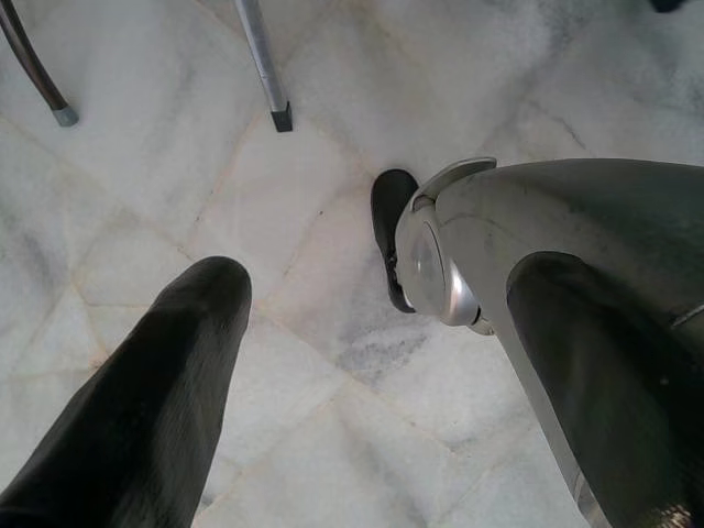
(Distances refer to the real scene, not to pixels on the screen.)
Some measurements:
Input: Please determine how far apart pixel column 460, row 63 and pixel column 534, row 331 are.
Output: Approx. 562 mm.
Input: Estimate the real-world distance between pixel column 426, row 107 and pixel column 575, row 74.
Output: Approx. 197 mm.
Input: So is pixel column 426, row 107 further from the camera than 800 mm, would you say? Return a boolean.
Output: False
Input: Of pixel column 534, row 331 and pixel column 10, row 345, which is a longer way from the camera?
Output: Pixel column 10, row 345.
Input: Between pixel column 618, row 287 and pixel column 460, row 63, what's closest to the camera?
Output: Pixel column 618, row 287.
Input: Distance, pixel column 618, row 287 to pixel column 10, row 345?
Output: Approx. 811 mm.
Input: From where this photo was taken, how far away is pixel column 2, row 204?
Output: Approx. 625 mm.
